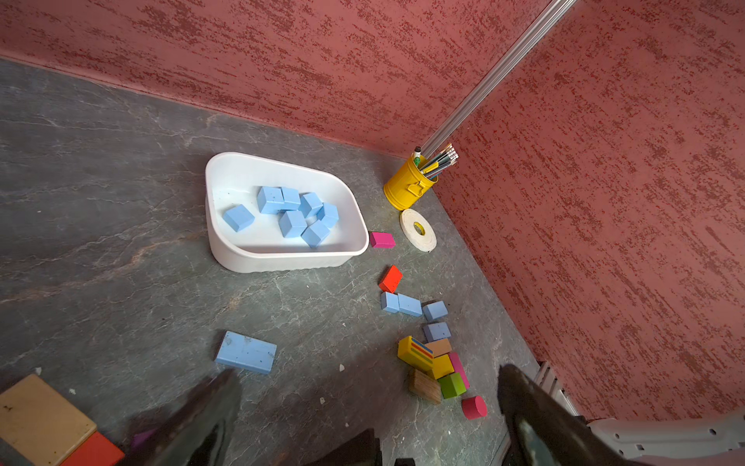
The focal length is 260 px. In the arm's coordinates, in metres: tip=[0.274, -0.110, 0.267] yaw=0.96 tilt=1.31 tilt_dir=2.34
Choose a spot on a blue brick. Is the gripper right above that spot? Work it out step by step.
Blue brick: at (293, 225)
Going straight down, the gripper lands at: (211, 457)
Error right in the picture ≈ 0.009 m
Error up in the picture ≈ 0.265 m
Picture right, in the arm's axes = (cos(yaw), sin(yaw)) = (cos(0.96), sin(0.96)) = (0.574, 0.819)
Picture up, in the arm's axes = (-sin(yaw), cos(yaw)) = (-0.819, 0.574)
Move = error right × picture right + error up × picture up = 0.009 × (0.574, 0.819) + 0.265 × (-0.819, 0.574) = (-0.212, 0.159) m
New position = tip + move = (0.274, -0.110) + (-0.212, 0.159) = (0.062, 0.049) m
Distance to move = √((-0.212)² + 0.159²) = 0.265 m
Lined up (within 0.02 m)? 0.265 ≥ 0.02, so no
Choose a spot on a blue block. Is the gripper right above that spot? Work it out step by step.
Blue block: at (249, 353)
Going straight down, the gripper lands at: (211, 457)
Error right in the picture ≈ 0.003 m
Error up in the picture ≈ 0.086 m
Picture right, in the arm's axes = (cos(yaw), sin(yaw)) = (cos(0.96), sin(0.96)) = (0.574, 0.819)
Picture up, in the arm's axes = (-sin(yaw), cos(yaw)) = (-0.819, 0.574)
Move = error right × picture right + error up × picture up = 0.003 × (0.574, 0.819) + 0.086 × (-0.819, 0.574) = (-0.069, 0.052) m
New position = tip + move = (0.274, -0.110) + (-0.069, 0.052) = (0.205, -0.058) m
Distance to move = √((-0.069)² + 0.052²) = 0.086 m
Lined up (within 0.02 m)? 0.086 ≥ 0.02, so no
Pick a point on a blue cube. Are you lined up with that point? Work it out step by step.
Blue cube: at (270, 198)
Going straight down, the gripper lands at: (211, 457)
Error right in the picture ≈ -0.038 m, after correcting for the viewing angle (in raw pixels, the point is right of the landing spot)
Error up in the picture ≈ 0.295 m
Picture right, in the arm's axes = (cos(yaw), sin(yaw)) = (cos(0.96), sin(0.96)) = (0.574, 0.819)
Picture up, in the arm's axes = (-sin(yaw), cos(yaw)) = (-0.819, 0.574)
Move = error right × picture right + error up × picture up = -0.038 × (0.574, 0.819) + 0.295 × (-0.819, 0.574) = (-0.263, 0.138) m
New position = tip + move = (0.274, -0.110) + (-0.263, 0.138) = (0.011, 0.028) m
Distance to move = √((-0.263)² + 0.138²) = 0.297 m
Lined up (within 0.02 m)? 0.297 ≥ 0.02, so no
